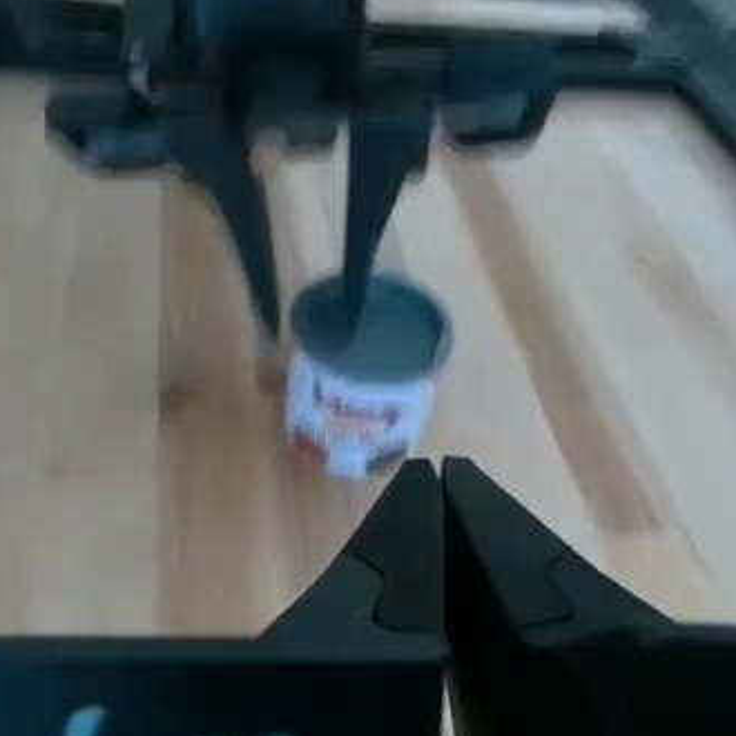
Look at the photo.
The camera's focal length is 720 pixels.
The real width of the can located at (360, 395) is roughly 5.8 cm.
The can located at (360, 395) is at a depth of 26.8 cm.
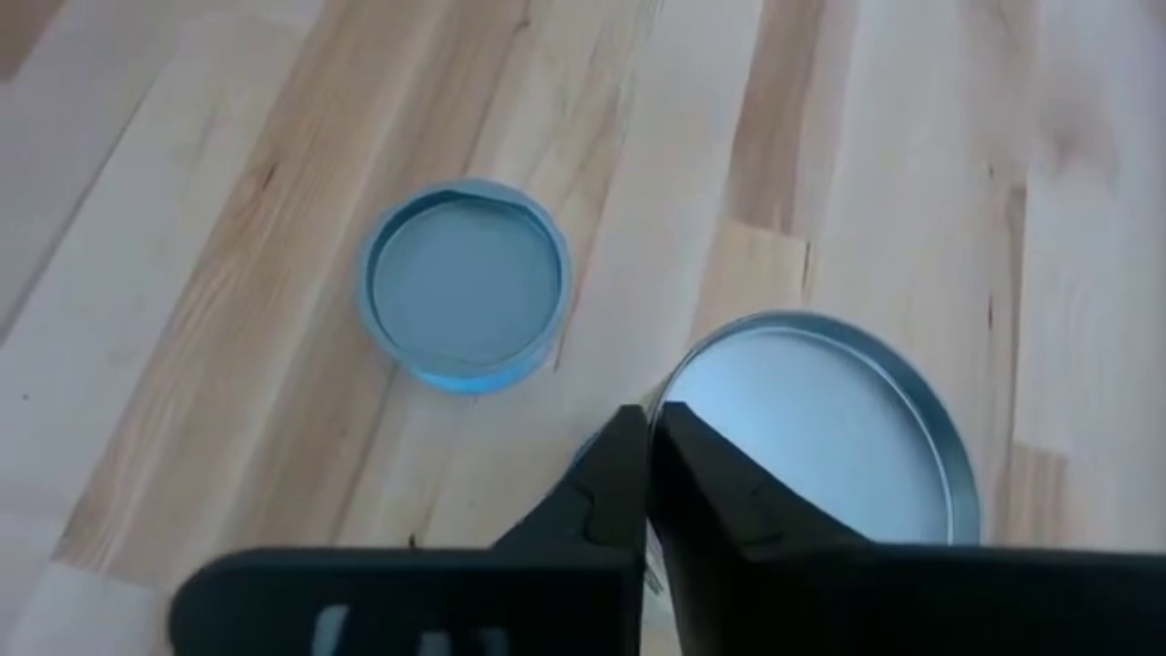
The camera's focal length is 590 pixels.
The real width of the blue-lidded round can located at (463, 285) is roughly 6.5 cm.
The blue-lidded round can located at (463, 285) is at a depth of 18.9 cm.
